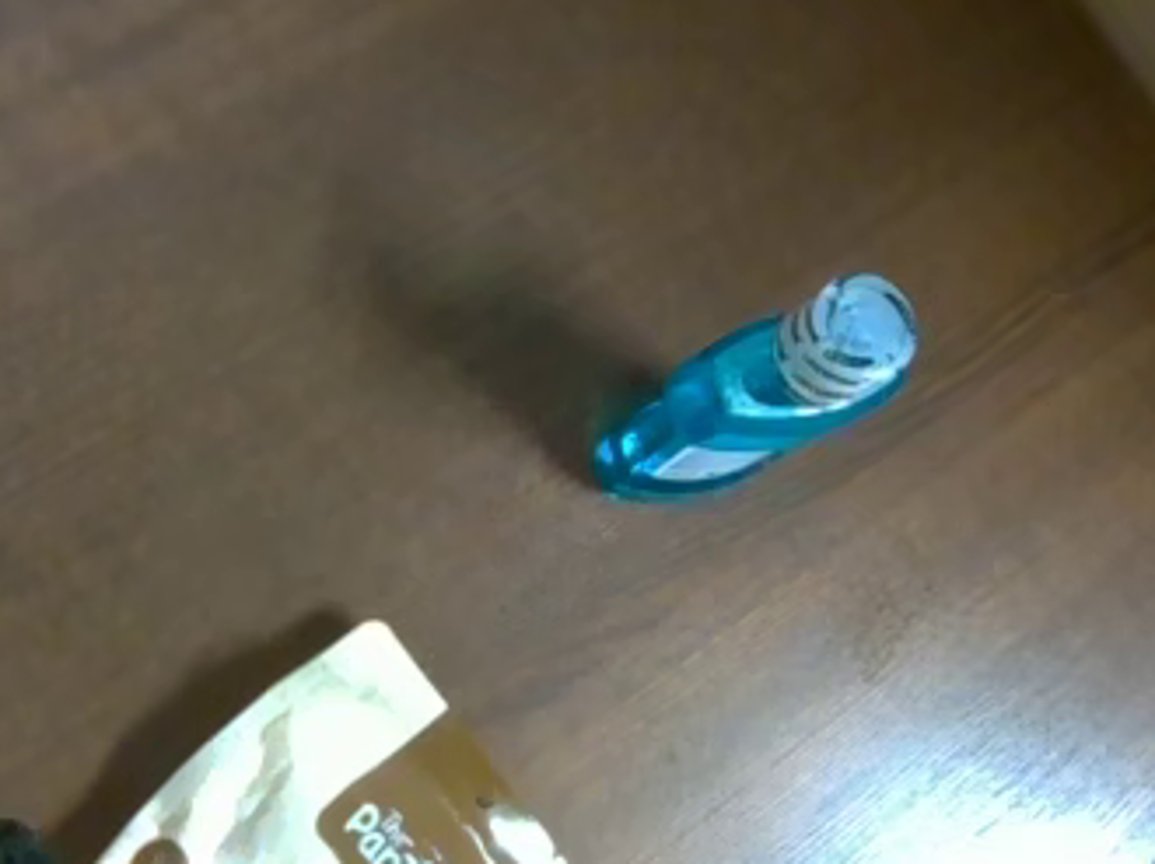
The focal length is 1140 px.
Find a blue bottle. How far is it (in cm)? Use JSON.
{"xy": [806, 369], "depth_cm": 32.8}
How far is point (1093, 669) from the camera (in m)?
0.507
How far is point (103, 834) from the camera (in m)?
0.403
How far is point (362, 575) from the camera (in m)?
0.442
